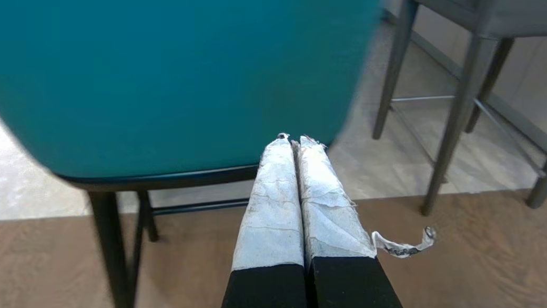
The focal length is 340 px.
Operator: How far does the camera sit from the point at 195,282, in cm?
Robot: 87.3 centimeters.
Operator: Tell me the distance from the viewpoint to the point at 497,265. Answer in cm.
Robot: 92.1 centimeters.
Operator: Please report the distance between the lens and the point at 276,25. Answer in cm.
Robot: 26.4 centimeters.
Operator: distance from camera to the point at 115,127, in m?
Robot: 0.298 meters.
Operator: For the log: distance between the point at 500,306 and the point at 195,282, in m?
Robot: 0.759 meters.
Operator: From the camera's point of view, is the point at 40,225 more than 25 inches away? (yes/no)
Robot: Yes.
